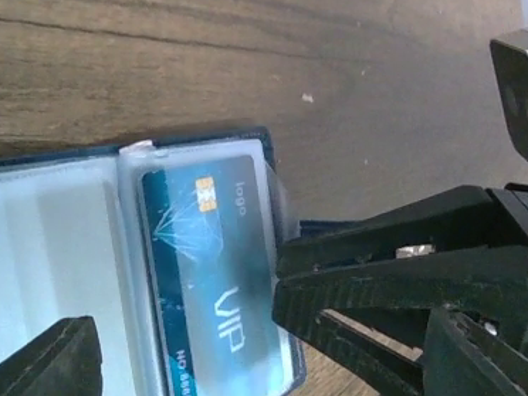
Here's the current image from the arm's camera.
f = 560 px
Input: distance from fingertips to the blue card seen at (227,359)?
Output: 9.4 cm.
